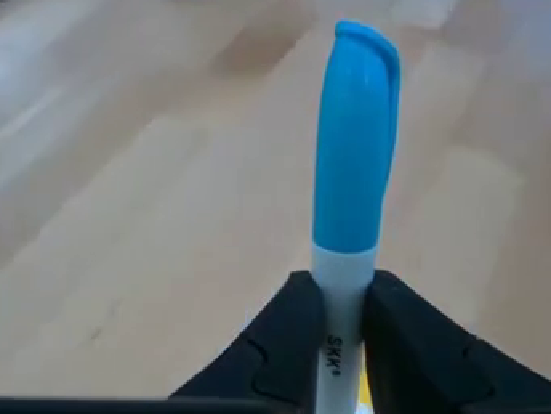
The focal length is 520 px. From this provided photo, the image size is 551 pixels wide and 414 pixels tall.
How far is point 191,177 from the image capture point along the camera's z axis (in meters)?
0.323

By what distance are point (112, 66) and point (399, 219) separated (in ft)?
0.831

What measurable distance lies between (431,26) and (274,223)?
0.232 metres

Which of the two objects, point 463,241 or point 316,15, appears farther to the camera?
point 316,15

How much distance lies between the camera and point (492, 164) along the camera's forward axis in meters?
0.316

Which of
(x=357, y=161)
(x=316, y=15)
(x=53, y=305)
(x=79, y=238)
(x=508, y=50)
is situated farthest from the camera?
(x=316, y=15)

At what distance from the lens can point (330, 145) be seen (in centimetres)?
8.9

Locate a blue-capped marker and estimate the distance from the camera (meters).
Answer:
(351, 186), 0.090 meters

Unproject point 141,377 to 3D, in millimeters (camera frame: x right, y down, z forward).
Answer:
(-62, 79, 241)

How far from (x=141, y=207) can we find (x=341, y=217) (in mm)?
234

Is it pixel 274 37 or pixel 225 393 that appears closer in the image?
pixel 225 393

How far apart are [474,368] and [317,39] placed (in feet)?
1.243

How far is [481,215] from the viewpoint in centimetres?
29.1

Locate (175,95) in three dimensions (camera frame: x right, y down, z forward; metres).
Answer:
(-0.073, -0.081, 0.376)

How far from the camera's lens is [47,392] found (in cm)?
23.9

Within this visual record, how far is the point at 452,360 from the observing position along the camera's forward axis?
6.8cm

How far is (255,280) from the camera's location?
272 millimetres

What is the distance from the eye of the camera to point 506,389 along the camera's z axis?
60 mm
